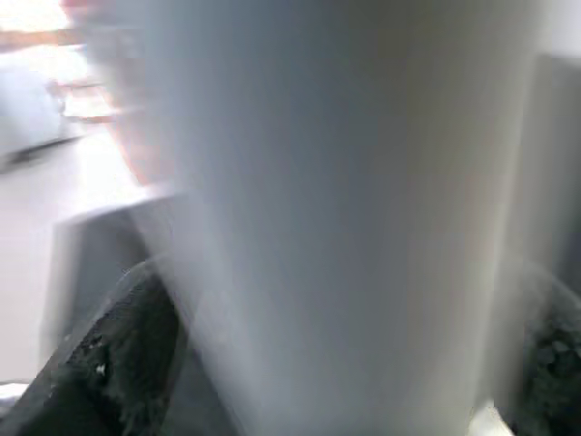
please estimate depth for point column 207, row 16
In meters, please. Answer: 0.041 metres.
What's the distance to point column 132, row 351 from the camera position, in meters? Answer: 0.064 metres.
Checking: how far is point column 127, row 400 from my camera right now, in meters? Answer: 0.064 metres.
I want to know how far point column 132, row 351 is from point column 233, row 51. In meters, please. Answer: 0.052 metres.
